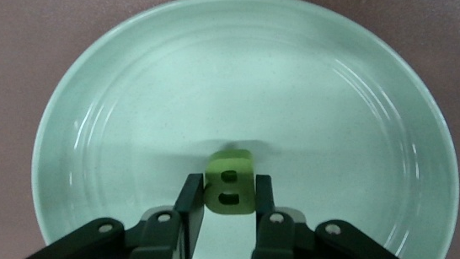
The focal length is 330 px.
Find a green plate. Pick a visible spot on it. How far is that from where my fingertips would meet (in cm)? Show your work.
Where the fingertips would meet: at (228, 205), depth ≈ 16.4 cm
Green plate: at (273, 76), depth ≈ 16.1 cm
Forward = object depth - fingertip depth = 16.1 - 16.4 = -0.3 cm
Right of the fingertips ≈ 2.2 cm
Down from the fingertips ≈ -6.5 cm
Straight-line distance = √(forward² + right² + down²) = √((-0.3)² + 2.2² + (-6.5)²) = 6.9 cm
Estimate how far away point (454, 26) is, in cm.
15.5
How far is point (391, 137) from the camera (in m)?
0.160
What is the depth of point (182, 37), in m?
0.153
